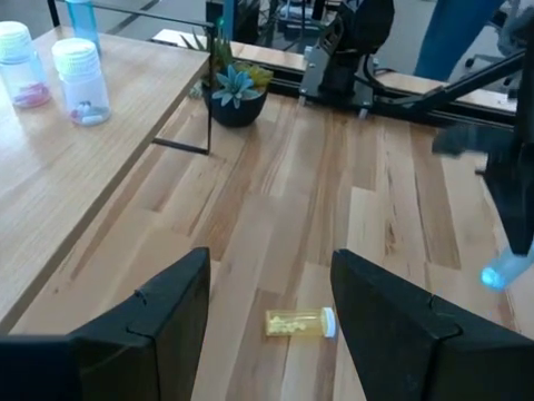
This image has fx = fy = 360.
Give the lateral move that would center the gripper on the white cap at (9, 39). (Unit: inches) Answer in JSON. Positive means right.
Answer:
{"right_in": -7.8}
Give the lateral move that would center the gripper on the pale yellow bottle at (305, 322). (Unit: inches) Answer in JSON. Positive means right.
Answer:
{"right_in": 1.9}
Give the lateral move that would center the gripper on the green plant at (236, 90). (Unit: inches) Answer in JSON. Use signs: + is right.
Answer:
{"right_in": -0.9}
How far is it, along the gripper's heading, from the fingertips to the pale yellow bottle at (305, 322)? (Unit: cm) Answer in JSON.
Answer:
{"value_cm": 19.8}
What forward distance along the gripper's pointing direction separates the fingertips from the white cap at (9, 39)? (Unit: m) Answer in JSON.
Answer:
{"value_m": 0.215}
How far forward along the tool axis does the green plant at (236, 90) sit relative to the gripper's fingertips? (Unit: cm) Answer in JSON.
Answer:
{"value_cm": 43.3}
